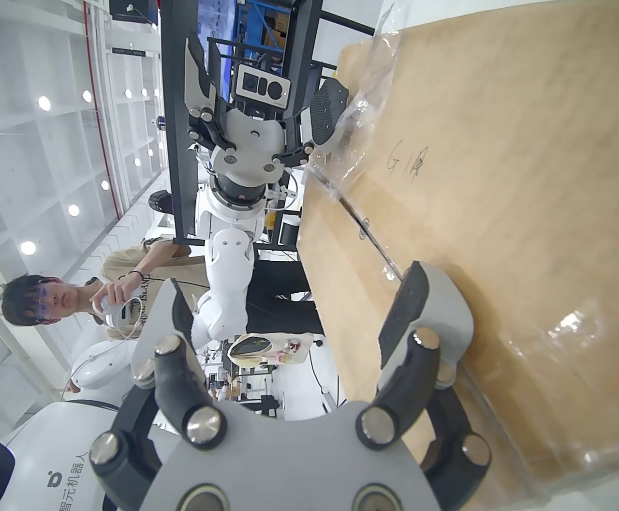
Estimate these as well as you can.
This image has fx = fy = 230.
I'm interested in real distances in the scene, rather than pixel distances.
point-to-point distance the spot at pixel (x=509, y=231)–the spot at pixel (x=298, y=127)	20cm.
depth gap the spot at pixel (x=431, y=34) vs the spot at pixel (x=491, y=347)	4cm.
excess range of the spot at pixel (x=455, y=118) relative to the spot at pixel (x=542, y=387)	4cm.
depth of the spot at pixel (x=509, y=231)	7cm.
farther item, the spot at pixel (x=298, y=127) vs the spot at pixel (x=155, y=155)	The spot at pixel (x=155, y=155).
